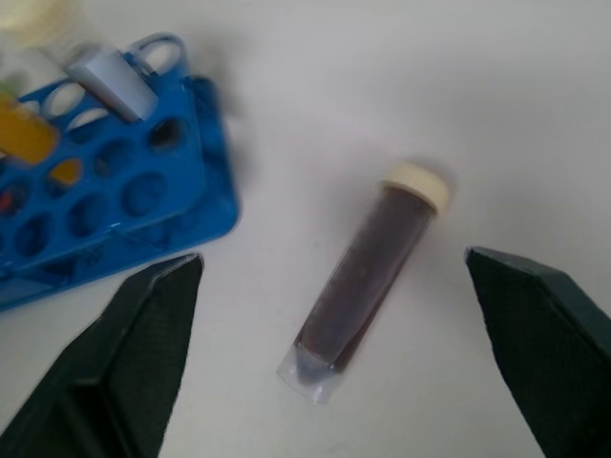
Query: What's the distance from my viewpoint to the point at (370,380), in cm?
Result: Maybe 18.3 centimetres.
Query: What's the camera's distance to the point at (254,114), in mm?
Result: Depth: 262 millimetres.
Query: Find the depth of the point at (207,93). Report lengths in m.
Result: Approximately 0.247 metres.
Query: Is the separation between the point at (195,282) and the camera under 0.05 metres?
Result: No.
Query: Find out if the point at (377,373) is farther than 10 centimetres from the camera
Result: Yes.
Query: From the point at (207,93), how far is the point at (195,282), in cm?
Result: 18.8 centimetres or so.
